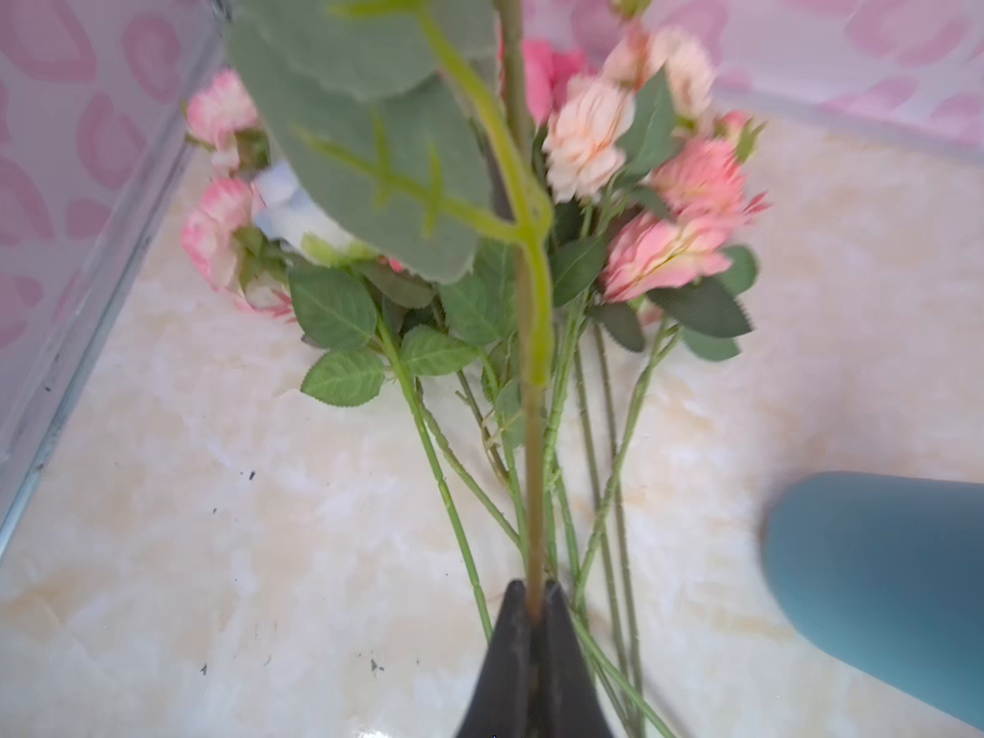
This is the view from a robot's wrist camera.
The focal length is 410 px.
Compared to the tall blue vase, does the bloom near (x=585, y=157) lie to the left or the right in this wrist-camera image? Answer in JSON.
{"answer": "left"}
The tall blue vase stays where it is. Does the bloom need to move up or down in the image to get there? Answer in JSON.
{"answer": "down"}
Would carrying the tall blue vase to the bloom move it farther from the camera or closer to the camera? Answer in JSON.
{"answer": "farther"}
Does the bloom have a width below 0.9 inches? Answer in JSON.
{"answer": false}
